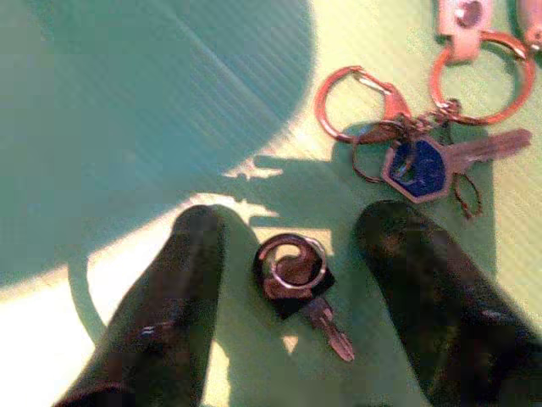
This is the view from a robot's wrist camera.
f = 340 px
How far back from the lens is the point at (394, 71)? 4.3 in
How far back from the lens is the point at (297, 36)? 4.3 in
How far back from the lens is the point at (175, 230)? 3.7 in
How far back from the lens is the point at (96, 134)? 4.3 in
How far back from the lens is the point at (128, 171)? 4.3 in
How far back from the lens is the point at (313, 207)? 4.3 in
